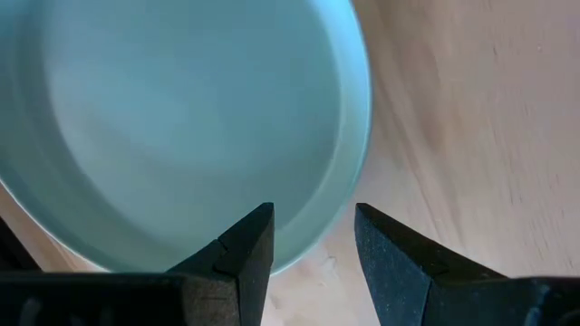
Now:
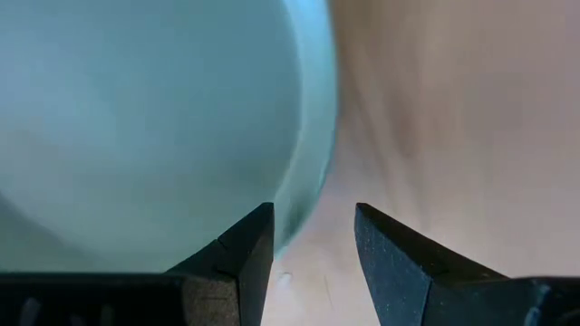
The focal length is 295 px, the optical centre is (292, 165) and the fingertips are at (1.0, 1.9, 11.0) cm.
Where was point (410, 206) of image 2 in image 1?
[442, 199]
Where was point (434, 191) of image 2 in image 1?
[463, 184]
